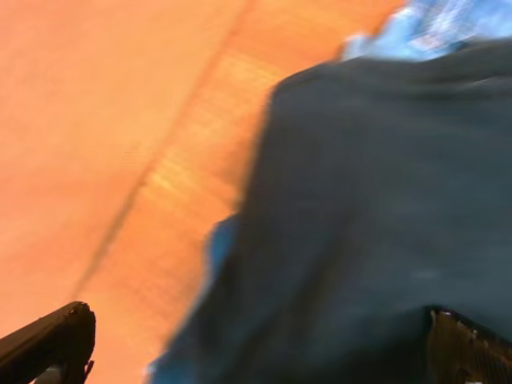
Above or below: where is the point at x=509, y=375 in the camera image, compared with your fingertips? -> below
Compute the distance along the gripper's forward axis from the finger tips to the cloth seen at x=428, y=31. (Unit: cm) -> 13.9 cm
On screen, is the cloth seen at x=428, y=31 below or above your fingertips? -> above
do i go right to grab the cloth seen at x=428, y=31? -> yes
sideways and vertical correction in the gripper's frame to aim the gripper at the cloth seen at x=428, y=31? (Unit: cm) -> right by 8.8 cm; up by 6.9 cm
